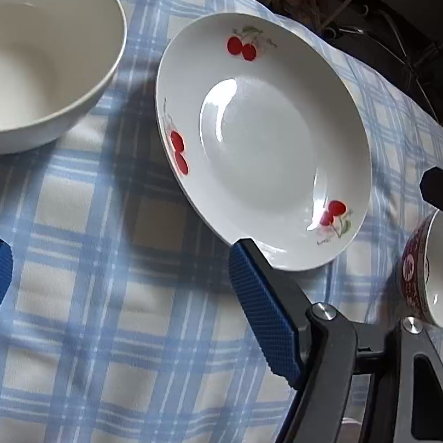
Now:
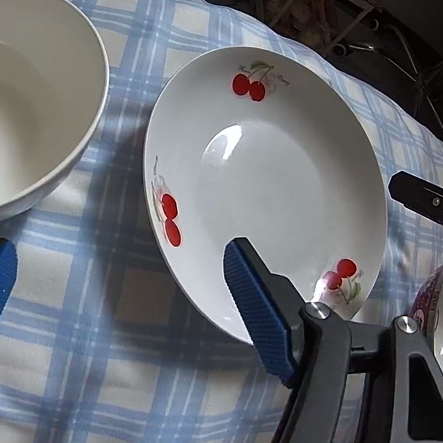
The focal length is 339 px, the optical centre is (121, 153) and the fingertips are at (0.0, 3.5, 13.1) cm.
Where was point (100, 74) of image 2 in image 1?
[118, 28]
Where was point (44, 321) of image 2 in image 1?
[68, 246]
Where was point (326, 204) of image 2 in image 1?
[315, 153]
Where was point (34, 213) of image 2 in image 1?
[57, 150]
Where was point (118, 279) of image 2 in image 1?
[135, 206]
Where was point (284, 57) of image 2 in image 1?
[271, 23]
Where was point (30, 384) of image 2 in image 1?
[55, 310]
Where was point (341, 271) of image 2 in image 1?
[332, 210]
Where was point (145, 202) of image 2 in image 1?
[158, 136]
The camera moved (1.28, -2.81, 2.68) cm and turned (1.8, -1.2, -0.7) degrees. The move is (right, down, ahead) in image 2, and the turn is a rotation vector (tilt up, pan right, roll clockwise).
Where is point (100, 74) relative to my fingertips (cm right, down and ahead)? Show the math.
In image 1: (118, 28)
Lens distortion: too large to triangulate
Depth ≈ 15.0 cm
Right of the camera = (x − centre x) × depth / focal length = (100 − 121) × 15.0 / 339 = -0.9 cm
Down from the camera = (y − centre y) × depth / focal length = (74 − 153) × 15.0 / 339 = -3.5 cm
Offset = (right, down, depth) − fingertips = (-0.9, -3.5, 15.0) − (0.0, 3.5, 13.1) = (-0.9, -7.0, 1.9) cm
Between the fingers? no
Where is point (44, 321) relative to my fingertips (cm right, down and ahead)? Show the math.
In image 1: (68, 246)
Lens distortion: too large to triangulate
Depth ≈ 15.1 cm
Right of the camera ≈ -3.9 cm
Down from the camera ≈ 8.4 cm
Offset = (right, down, depth) − fingertips = (-3.9, 8.4, 15.1) − (0.0, 3.5, 13.1) = (-3.9, 4.9, 2.0) cm
Between the fingers? no
